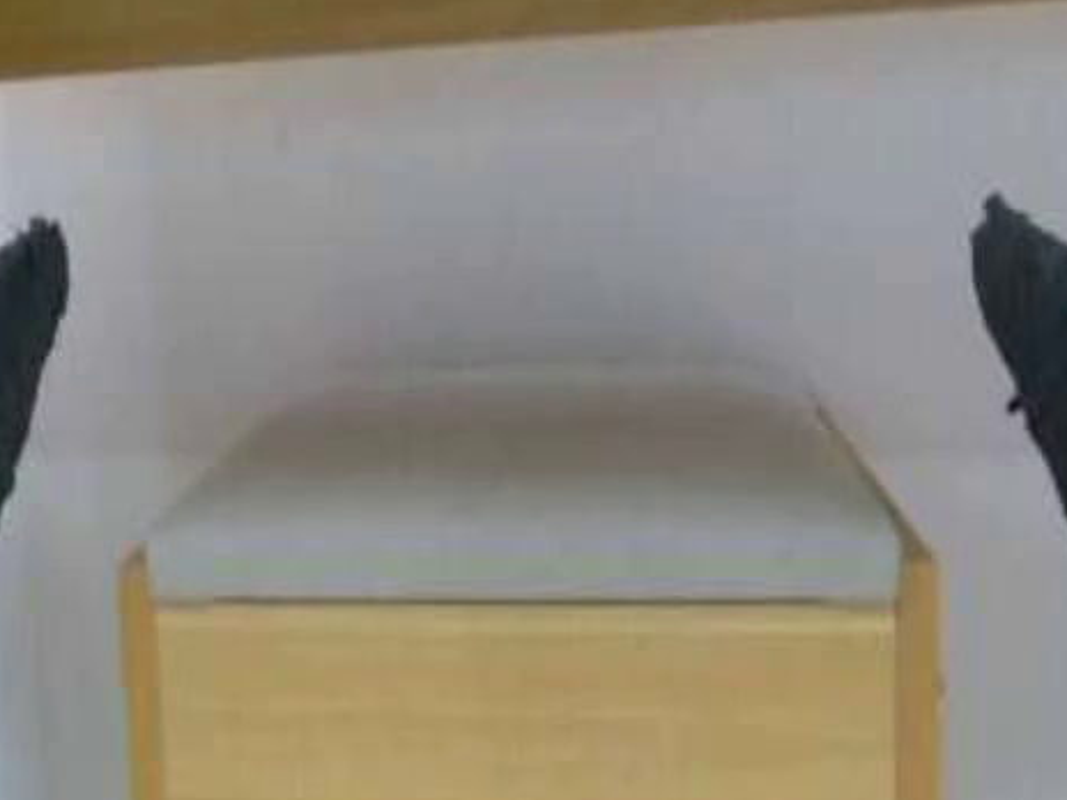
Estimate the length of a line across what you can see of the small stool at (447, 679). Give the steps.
Actual size ~ 34.3 cm
Edges: (127, 681), (939, 678)
Size in the image = sqrt((939 - 127)**2 + (681 - 678)**2) = 812 px
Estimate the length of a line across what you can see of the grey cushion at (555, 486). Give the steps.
Actual size ~ 30.4 cm
Edges: (198, 486), (868, 486)
Size in the image = 868 - 198 = 670 px
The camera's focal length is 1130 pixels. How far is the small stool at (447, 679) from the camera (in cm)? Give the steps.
Distance = focal length * actual size / size in the image = 1130 * 34.3 / 812 = 47.7 cm
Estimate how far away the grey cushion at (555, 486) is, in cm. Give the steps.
Distance = focal length * actual size / size in the image = 1130 * 30.4 / 670 = 51.3 cm
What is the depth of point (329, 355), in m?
0.76
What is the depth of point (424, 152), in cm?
73.9
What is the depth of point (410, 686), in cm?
47.8
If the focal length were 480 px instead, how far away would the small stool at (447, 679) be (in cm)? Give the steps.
Distance = focal length * actual size / size in the image = 480 * 34.3 / 812 = 20.3 cm
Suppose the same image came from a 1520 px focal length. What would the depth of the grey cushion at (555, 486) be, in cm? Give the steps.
Distance = focal length * actual size / size in the image = 1520 * 30.4 / 670 = 69.0 cm
